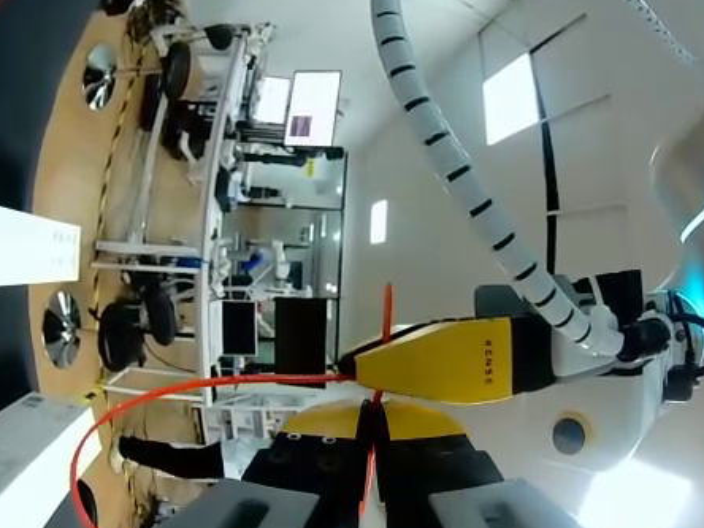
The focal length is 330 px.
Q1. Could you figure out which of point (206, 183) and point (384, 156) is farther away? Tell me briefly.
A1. Point (384, 156).

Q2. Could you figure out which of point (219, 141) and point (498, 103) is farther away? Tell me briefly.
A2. Point (498, 103).

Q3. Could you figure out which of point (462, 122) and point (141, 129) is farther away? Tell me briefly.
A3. Point (462, 122).

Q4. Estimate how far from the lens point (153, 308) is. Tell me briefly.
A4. About 1.42 m.

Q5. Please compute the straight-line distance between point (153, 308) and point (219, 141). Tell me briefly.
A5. Estimated: 0.96 m.

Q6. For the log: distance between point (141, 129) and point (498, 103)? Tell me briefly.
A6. roughly 2.71 m

